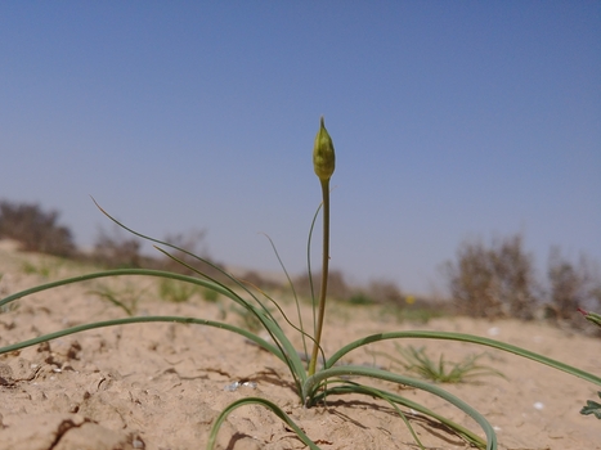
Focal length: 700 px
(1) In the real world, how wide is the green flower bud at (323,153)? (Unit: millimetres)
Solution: My estimate is 8mm.
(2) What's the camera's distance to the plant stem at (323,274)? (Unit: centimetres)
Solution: I'd say 27.9cm.
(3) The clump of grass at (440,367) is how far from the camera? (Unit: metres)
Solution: Roughly 0.397m from the viewpoint.
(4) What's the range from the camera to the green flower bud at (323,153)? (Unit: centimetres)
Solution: Roughly 26.0cm.
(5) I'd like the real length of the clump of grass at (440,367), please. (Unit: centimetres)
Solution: Best guess, 7.6cm.
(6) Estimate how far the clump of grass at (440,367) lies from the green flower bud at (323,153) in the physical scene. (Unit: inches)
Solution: Close to 7.4in.
